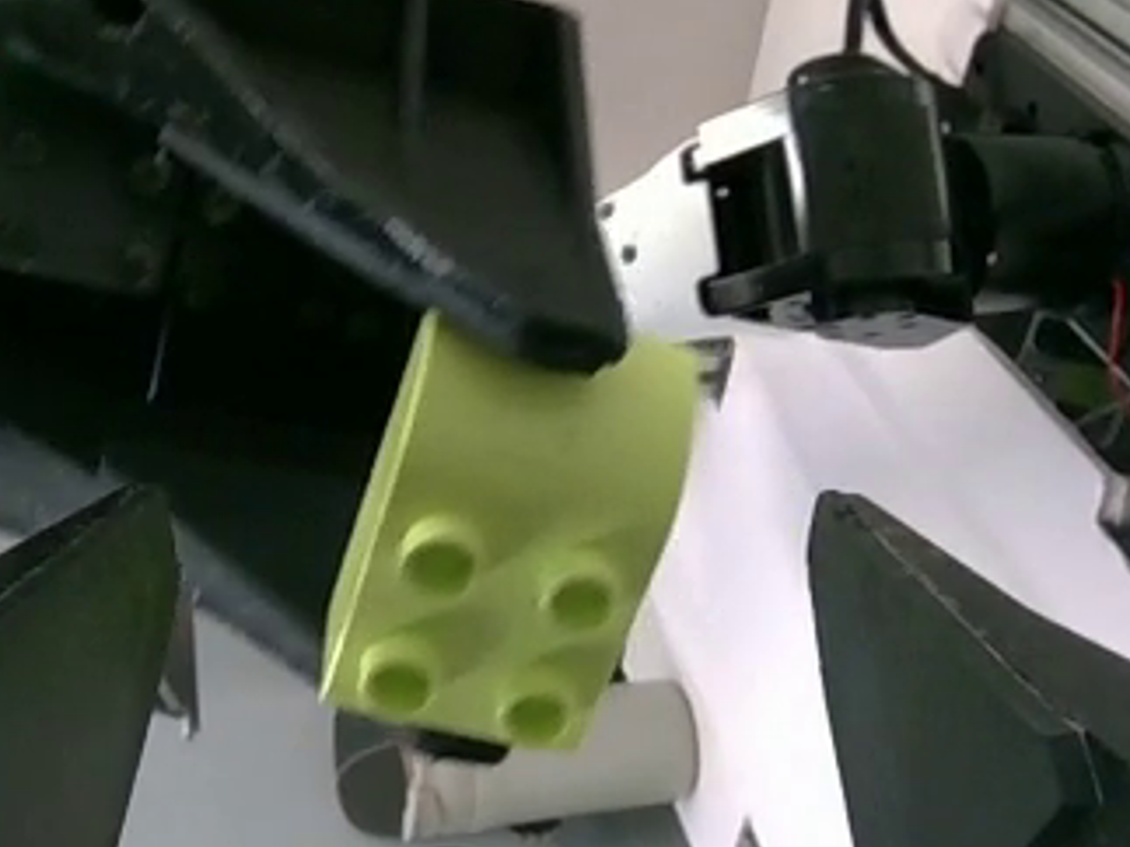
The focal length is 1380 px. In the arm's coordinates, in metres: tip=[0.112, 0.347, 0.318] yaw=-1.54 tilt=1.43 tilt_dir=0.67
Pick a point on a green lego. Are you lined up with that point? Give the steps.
Green lego: at (523, 495)
Spot straight below the gripper: (487, 523)
Gap right in the image ≈ 0.005 m
Gap up in the image ≈ 0.004 m
Image right, in the arm's axes = (cos(yaw), sin(yaw)) = (cos(-1.54), sin(-1.54)) = (0.031, -1.000)
Image up, in the arm's axes = (-sin(yaw), cos(yaw)) = (1.000, 0.031)
Move = gap right × image right + gap up × image up = 0.005 × (0.031, -1.000) + 0.004 × (1.000, 0.031) = (0.004, -0.005) m
Goal = tip + move = (0.112, 0.347) + (0.004, -0.005) = (0.116, 0.342) m
Length of the move = √(0.004² + (-0.005)²) = 0.006 m
Lined up (within 0.02 m)? 0.006 < 0.02, so yes
